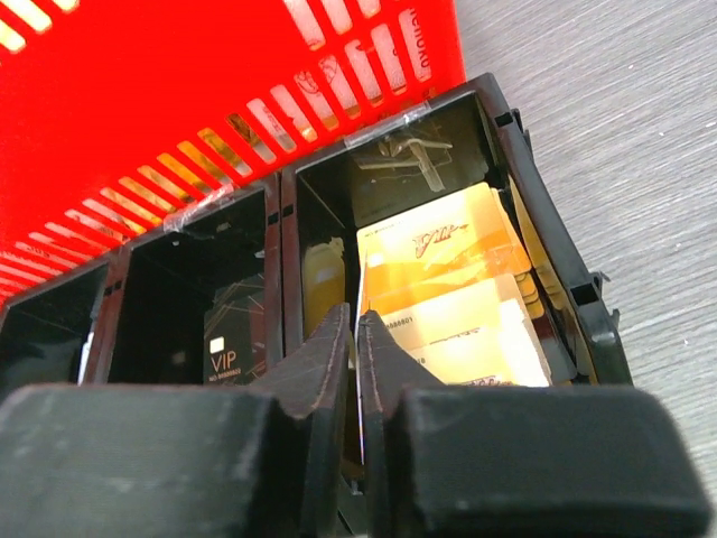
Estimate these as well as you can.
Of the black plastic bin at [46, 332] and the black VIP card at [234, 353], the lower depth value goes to the black VIP card.
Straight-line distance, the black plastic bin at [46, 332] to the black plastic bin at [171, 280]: 5 inches.
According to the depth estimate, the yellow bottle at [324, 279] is 9 inches from the camera.
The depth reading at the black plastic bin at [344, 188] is 10 inches.
